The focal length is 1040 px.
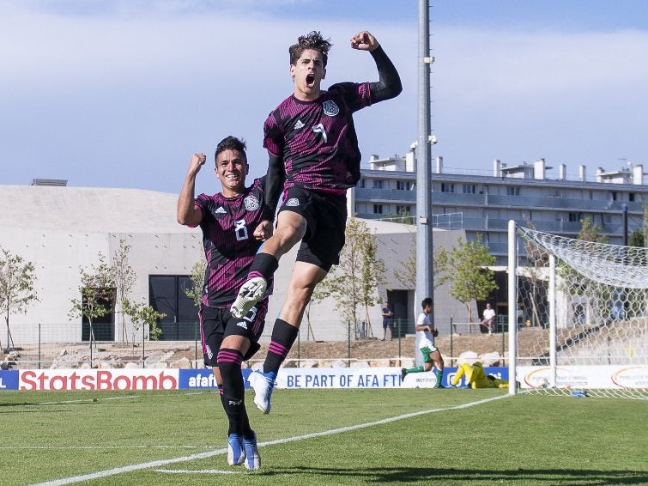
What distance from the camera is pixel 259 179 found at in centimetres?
778

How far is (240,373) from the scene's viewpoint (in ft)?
23.0

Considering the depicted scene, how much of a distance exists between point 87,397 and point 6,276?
1240 inches

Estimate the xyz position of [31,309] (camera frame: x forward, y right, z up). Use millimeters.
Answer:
(55485, -15567, -3538)

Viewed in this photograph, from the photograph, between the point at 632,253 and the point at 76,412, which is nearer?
the point at 76,412

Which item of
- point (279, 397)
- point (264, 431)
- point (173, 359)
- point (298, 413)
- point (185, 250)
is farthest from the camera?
point (185, 250)

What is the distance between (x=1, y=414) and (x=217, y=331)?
9.56m

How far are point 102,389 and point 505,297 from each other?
5090cm

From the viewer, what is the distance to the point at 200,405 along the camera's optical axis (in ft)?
54.1

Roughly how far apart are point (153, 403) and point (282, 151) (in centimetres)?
1173

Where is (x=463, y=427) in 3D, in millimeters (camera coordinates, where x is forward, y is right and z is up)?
(10405, 1399, -1842)

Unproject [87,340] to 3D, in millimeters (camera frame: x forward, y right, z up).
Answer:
(43101, -9791, -4026)

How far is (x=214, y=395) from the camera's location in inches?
838

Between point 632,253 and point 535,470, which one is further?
point 632,253

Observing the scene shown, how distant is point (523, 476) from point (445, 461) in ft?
2.70

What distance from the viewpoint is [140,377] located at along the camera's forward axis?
2988cm

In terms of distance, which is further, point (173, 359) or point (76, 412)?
point (173, 359)

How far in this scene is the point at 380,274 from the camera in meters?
60.6

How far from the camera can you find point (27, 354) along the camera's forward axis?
42962 millimetres

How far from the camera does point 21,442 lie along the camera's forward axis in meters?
9.07

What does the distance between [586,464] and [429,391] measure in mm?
14780

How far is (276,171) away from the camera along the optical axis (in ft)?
24.1

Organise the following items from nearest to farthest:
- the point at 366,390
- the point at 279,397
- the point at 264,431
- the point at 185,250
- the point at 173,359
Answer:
the point at 264,431, the point at 279,397, the point at 366,390, the point at 173,359, the point at 185,250
